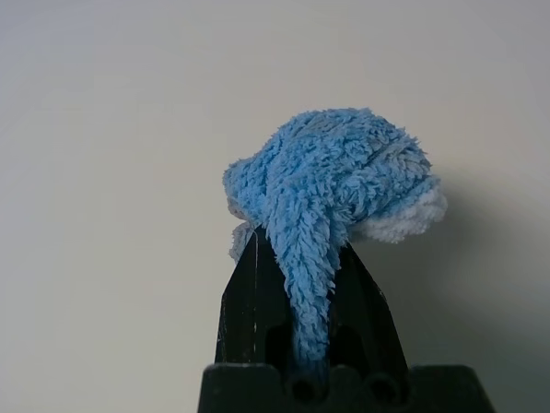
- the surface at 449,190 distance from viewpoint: 241 mm.
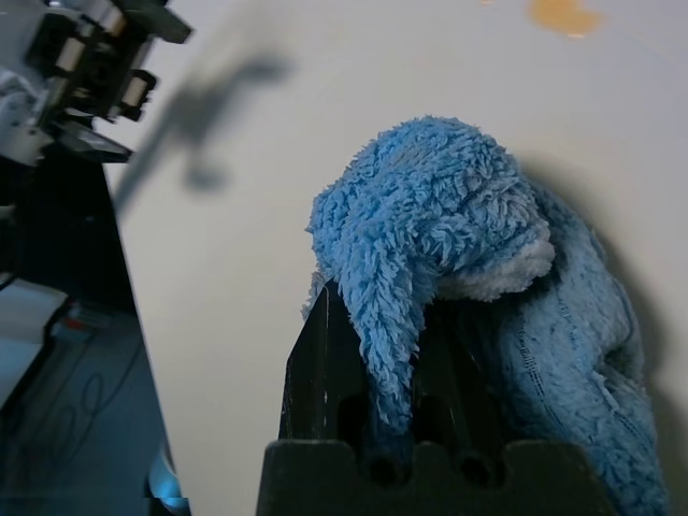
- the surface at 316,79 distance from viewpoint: 236 mm.
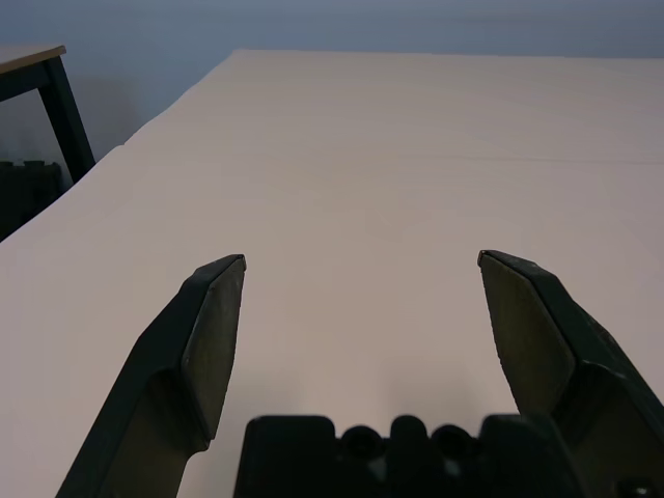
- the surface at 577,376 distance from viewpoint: 82 mm.
